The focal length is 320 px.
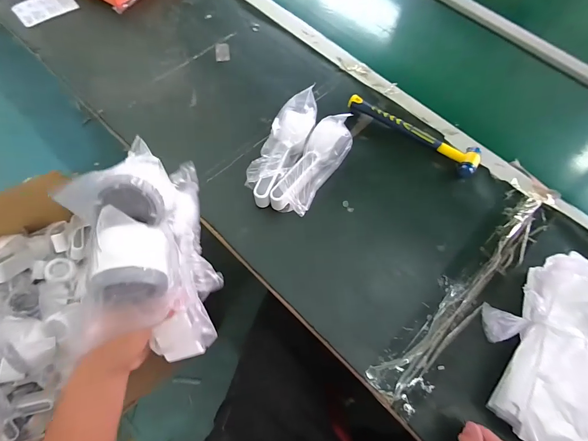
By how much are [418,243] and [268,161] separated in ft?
0.879

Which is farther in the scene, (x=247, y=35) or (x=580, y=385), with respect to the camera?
(x=247, y=35)

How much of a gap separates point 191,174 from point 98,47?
1.537 feet

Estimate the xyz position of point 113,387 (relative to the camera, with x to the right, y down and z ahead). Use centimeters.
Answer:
(-18.4, 17.0, 32.7)

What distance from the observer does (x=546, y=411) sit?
14.49 inches

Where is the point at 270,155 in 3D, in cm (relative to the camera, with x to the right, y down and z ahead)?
(-3.6, -9.8, 48.4)

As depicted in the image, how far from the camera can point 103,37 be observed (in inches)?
25.19

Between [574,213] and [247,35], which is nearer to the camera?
[574,213]

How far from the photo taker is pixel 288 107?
1.642 ft

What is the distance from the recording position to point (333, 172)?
52.6cm

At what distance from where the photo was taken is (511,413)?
0.377 metres

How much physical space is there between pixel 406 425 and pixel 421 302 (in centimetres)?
15.8

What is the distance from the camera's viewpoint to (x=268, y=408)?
1.784 feet

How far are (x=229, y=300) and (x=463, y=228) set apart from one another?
0.819 meters

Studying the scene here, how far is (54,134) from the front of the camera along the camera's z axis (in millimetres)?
1578

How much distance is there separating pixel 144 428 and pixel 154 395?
3.67 inches

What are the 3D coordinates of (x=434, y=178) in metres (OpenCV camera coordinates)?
(0.235, -0.070, 0.536)

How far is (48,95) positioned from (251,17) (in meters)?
1.393

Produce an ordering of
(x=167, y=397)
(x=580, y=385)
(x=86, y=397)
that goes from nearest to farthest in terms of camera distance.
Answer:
(x=86, y=397) < (x=580, y=385) < (x=167, y=397)

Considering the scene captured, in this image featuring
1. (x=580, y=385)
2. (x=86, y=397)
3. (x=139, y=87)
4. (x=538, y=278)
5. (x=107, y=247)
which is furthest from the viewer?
(x=139, y=87)

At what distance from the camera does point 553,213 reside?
512 mm

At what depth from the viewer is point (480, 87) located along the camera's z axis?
1061 millimetres
